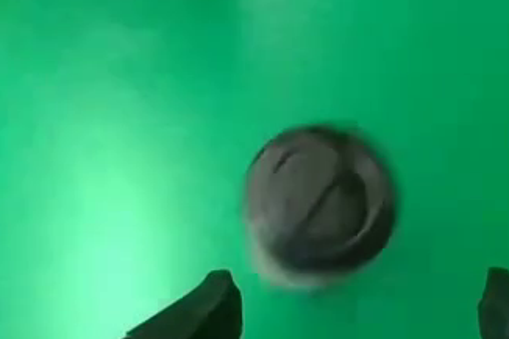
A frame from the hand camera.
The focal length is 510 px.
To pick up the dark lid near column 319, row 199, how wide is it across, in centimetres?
roughly 3.9 cm

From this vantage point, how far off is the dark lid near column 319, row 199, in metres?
About 0.134 m.

